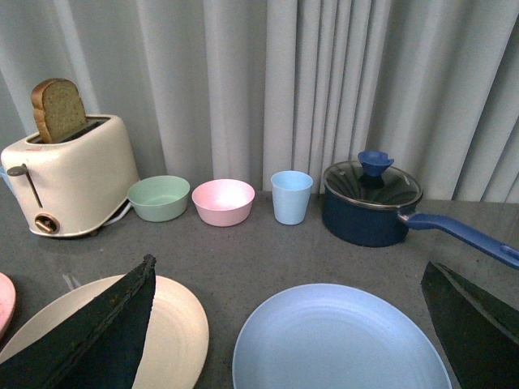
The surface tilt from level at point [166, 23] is 90 degrees.
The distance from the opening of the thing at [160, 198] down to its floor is 3.5 cm.
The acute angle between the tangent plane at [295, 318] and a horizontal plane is 17 degrees.
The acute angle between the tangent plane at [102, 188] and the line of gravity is 4 degrees.
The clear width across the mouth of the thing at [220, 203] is 10.5 cm.
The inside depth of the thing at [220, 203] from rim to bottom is 3.6 cm.
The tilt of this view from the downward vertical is 60 degrees.
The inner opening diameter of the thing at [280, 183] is 7.2 cm.
